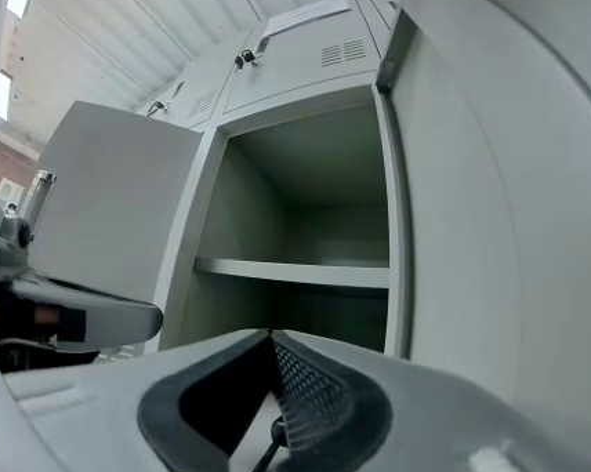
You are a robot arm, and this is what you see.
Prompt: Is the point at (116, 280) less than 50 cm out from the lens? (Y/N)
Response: Y

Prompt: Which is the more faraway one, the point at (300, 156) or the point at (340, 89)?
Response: Probably the point at (300, 156).

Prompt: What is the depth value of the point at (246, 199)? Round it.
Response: It's about 42 cm away.

